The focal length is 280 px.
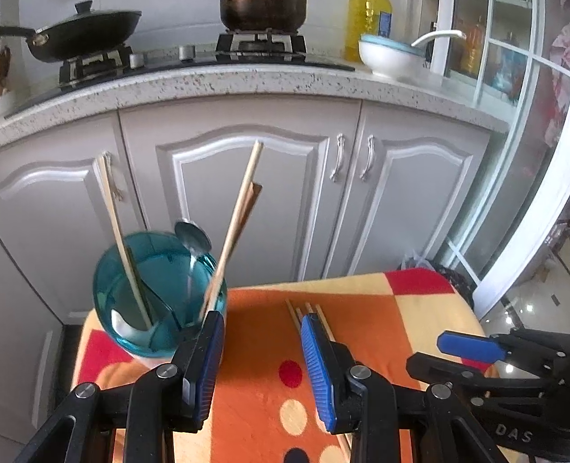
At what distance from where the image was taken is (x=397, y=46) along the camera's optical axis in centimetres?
41.4

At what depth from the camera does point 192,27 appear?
70.7cm

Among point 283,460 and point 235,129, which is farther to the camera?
point 235,129

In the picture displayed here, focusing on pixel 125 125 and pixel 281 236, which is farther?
pixel 281 236

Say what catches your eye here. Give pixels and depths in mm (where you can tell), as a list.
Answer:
- cup [158, 299]: 253 mm
- glass door [534, 120]
- metal spoon [194, 236]: 238 mm

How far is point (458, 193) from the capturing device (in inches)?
27.42

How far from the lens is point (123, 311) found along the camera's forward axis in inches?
8.74

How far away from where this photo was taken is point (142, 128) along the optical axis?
0.408 meters

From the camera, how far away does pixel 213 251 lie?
2.086 feet

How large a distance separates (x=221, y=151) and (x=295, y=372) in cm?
38.5

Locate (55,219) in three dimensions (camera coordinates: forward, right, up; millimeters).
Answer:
(454, -504, 41)

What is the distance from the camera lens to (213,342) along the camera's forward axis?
92 millimetres

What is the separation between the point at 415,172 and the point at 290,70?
395 millimetres

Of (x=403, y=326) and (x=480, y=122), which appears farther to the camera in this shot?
(x=480, y=122)

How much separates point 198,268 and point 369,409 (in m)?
0.224

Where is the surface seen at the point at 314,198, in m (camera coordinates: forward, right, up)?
(0.602, 0.066, 0.073)

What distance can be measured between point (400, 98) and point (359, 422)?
21.08 inches

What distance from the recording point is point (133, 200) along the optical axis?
0.492 meters
